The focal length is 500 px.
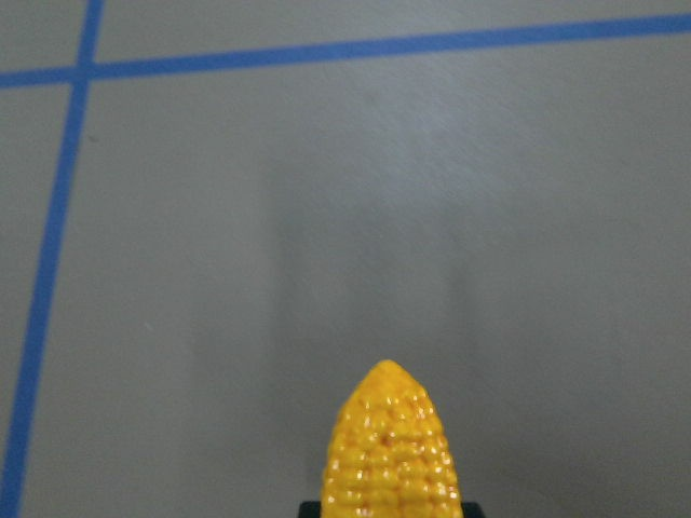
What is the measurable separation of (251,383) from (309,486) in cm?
4.5

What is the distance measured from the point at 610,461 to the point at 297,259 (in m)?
0.142

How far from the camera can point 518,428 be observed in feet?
0.608

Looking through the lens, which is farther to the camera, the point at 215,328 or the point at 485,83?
the point at 485,83

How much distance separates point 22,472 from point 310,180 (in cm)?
17.0

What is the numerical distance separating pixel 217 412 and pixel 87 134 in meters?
0.154

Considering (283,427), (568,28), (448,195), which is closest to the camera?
(283,427)

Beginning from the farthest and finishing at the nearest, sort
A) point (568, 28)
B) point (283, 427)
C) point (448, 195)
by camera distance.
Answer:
1. point (568, 28)
2. point (448, 195)
3. point (283, 427)

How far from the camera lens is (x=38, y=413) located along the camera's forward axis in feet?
0.682

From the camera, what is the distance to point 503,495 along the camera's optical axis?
7.04 inches

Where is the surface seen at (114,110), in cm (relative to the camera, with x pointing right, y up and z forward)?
(-11.6, 7.4, 25.1)

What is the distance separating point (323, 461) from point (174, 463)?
5.9 centimetres

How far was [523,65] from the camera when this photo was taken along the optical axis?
23.3 cm

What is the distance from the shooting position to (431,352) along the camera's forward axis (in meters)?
0.197

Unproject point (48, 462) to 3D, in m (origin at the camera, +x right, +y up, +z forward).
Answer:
(-0.121, -0.083, 0.201)

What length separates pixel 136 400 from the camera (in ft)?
0.675

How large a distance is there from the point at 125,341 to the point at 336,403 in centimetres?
9.5

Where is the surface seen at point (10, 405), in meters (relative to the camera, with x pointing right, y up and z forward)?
(-0.142, -0.063, 0.210)

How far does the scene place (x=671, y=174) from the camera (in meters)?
0.209

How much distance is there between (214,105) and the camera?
0.805 feet

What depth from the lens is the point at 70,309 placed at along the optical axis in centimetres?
22.1

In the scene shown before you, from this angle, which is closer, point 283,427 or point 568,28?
point 283,427

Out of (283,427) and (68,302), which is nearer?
(283,427)
